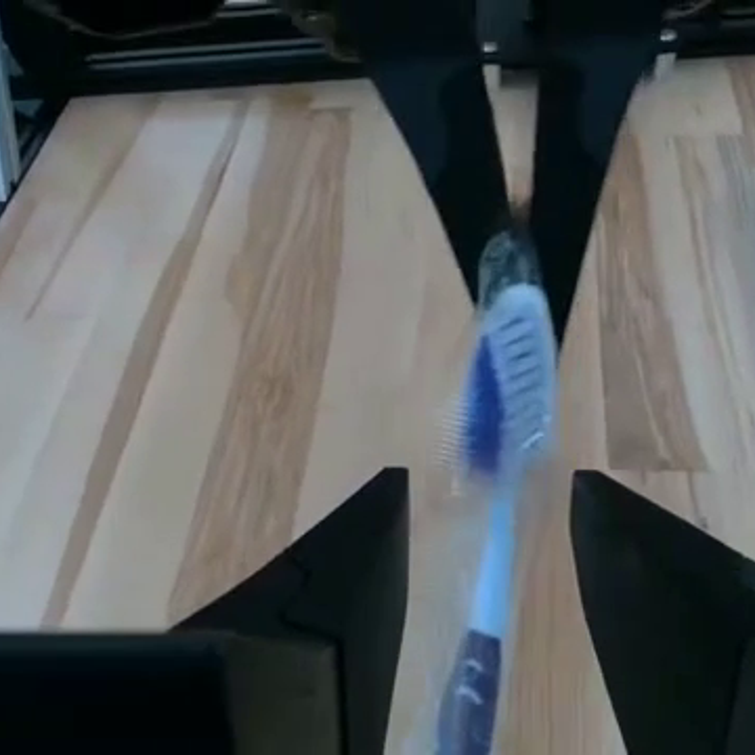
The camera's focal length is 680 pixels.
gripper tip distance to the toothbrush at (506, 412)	1.4 centimetres.
